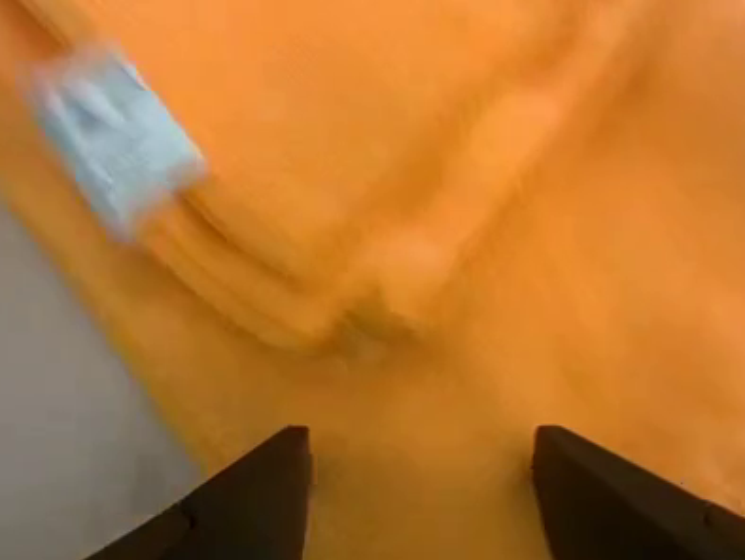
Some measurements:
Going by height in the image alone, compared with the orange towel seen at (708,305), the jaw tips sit lower.
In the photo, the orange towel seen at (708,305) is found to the right of the gripper.
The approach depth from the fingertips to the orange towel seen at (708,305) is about 0.02 m.
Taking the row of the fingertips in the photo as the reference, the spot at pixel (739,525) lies below it.
